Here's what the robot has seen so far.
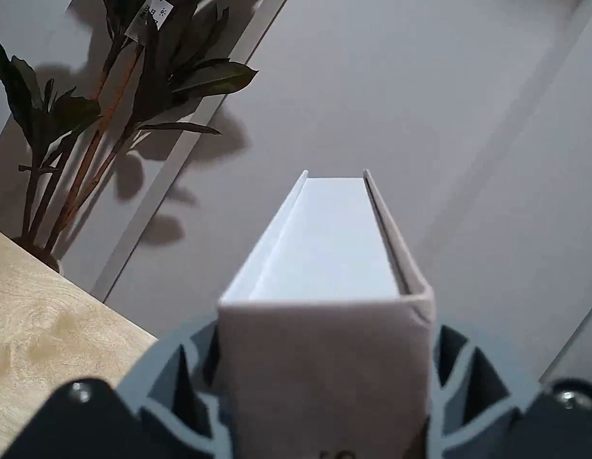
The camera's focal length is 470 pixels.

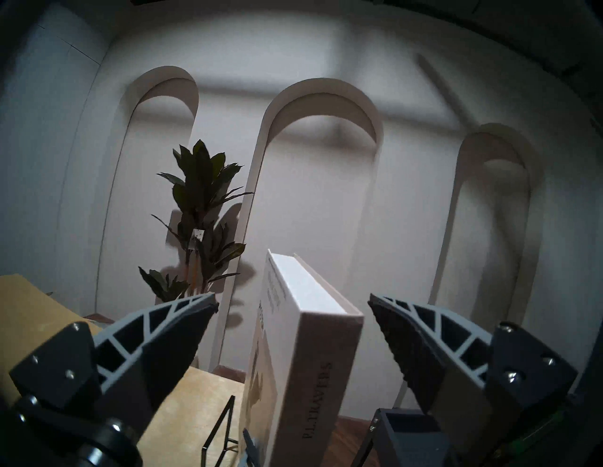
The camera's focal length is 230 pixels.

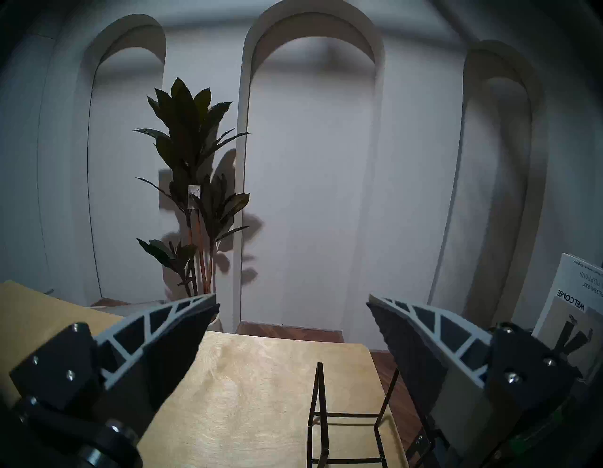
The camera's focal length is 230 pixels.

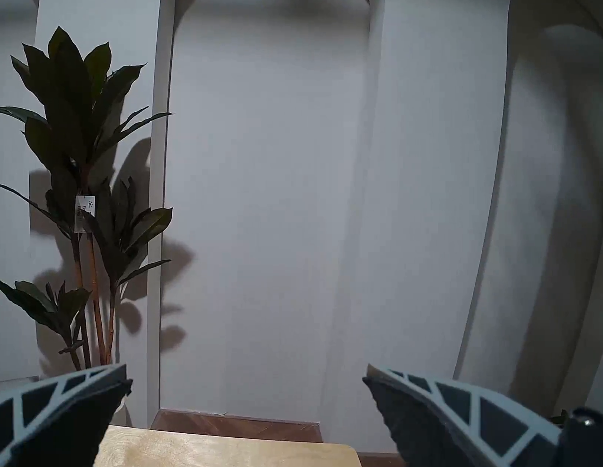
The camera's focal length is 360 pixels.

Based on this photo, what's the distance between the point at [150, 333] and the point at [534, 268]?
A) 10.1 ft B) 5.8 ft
B) 5.8 ft
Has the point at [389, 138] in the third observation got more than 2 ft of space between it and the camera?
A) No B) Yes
B) Yes
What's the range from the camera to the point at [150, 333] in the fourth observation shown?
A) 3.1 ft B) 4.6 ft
B) 4.6 ft
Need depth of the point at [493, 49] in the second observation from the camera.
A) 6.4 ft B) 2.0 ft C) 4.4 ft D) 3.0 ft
C) 4.4 ft
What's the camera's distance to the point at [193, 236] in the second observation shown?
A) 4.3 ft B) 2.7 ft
A) 4.3 ft
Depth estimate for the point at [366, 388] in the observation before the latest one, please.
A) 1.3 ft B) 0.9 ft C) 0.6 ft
A) 1.3 ft
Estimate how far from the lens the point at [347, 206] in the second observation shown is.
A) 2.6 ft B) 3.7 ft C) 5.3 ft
C) 5.3 ft
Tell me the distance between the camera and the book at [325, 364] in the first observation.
0.3 ft
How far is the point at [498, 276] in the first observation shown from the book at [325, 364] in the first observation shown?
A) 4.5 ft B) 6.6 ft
A) 4.5 ft
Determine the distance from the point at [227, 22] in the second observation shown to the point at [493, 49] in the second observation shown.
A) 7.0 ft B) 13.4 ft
A) 7.0 ft
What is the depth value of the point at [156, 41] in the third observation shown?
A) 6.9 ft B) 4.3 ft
B) 4.3 ft
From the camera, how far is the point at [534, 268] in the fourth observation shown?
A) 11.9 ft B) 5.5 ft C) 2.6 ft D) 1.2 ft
B) 5.5 ft
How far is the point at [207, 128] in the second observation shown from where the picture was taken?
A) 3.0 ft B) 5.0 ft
B) 5.0 ft
